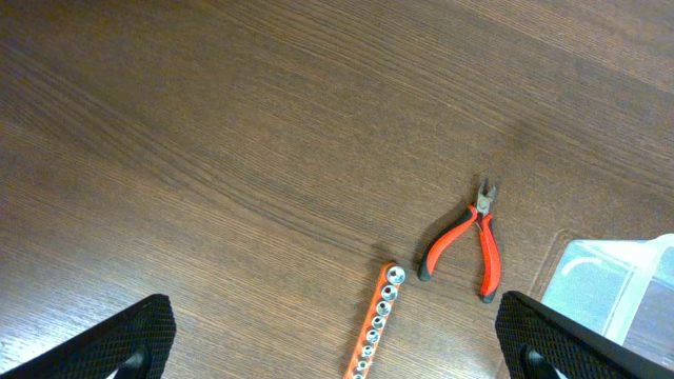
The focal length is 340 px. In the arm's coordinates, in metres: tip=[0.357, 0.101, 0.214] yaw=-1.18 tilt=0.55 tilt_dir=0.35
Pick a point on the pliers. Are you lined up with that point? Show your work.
Pliers: at (476, 215)
Going straight down, the gripper lands at: (330, 249)
Error right in the picture ≈ 0.135 m
Error up in the picture ≈ 0.033 m
Picture right, in the arm's axes = (cos(yaw), sin(yaw)) = (cos(-1.18), sin(-1.18)) = (0.381, -0.925)
Picture up, in the arm's axes = (-sin(yaw), cos(yaw)) = (0.925, 0.381)
Move = error right × picture right + error up × picture up = 0.135 × (0.381, -0.925) + 0.033 × (0.925, 0.381) = (0.082, -0.112) m
Target = tip + move = (0.357, 0.101) + (0.082, -0.112) = (0.439, -0.011) m
Distance to move = √(0.082² + (-0.112)²) = 0.139 m
Lined up (within 0.02 m)? 0.139 ≥ 0.02, so no
